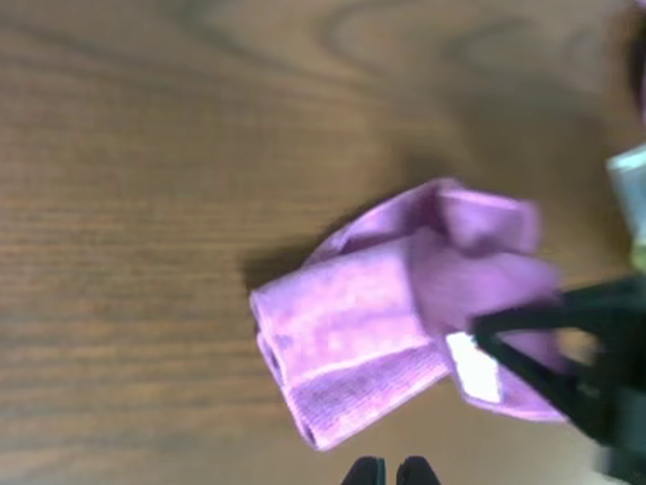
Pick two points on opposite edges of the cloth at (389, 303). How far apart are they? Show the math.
True span ≈ 16.0 cm
Endpoints: (275, 376), (536, 212)
Span in pixels = √((536 − 275)² + (376 − 212)²) = 308 px
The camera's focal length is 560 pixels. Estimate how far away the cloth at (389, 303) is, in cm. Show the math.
Depth = focal length × true span ÷ span in pixels = 560 × 16.0 ÷ 308 = 29.1 cm
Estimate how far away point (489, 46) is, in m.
0.433
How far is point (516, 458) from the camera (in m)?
0.397
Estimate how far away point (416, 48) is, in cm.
39.6
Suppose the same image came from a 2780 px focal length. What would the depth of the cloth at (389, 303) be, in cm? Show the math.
Depth = focal length × true span ÷ span in pixels = 2780 × 16.0 ÷ 308 = 144.4 cm
